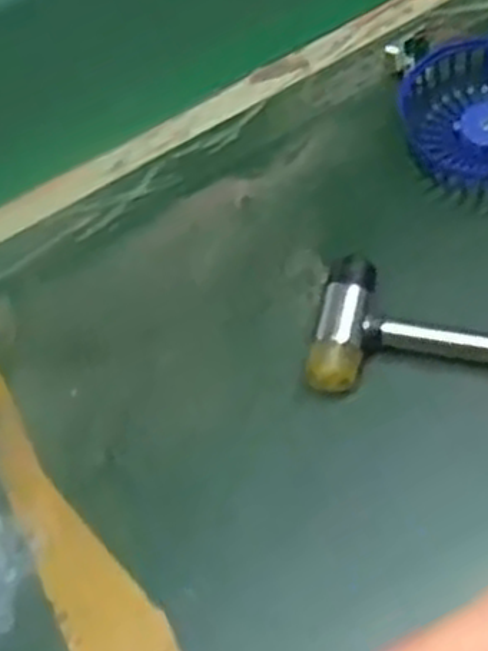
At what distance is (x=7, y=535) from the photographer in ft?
1.449

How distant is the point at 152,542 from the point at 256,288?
0.125 metres

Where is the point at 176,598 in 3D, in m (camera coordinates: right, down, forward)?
(-0.026, 0.109, 0.424)

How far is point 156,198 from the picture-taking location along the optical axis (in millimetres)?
507

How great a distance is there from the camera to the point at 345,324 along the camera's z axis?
0.438 meters

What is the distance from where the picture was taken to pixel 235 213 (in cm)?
49.6

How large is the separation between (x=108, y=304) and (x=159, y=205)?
0.194ft

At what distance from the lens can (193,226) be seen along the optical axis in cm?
49.6

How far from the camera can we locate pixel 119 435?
459 mm

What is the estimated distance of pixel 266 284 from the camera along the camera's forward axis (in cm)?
47.9

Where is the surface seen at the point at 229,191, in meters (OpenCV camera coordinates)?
(-0.007, -0.070, 0.502)

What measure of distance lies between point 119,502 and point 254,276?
12.1 cm

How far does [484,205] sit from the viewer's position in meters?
0.481

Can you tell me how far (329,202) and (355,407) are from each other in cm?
10.9

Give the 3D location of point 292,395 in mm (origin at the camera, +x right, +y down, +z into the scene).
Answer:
(23, 31, 458)

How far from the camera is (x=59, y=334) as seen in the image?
0.483 m

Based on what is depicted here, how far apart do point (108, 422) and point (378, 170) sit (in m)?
0.185
